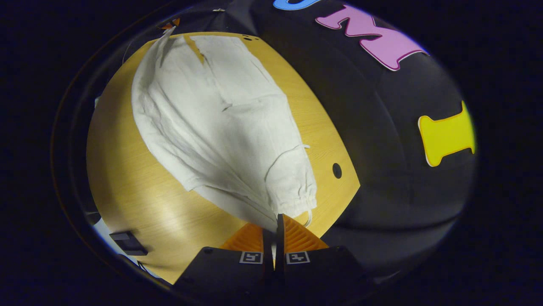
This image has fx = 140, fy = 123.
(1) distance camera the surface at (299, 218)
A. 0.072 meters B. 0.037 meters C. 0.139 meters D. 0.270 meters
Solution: D.
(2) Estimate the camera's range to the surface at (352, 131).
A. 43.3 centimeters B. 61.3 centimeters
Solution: A.
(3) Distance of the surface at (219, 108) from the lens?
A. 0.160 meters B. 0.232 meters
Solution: B.
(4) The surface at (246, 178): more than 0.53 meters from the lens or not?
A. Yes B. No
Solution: B.
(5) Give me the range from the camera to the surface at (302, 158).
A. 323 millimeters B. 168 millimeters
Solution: A.
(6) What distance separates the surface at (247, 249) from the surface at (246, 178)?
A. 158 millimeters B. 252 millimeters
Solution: A.
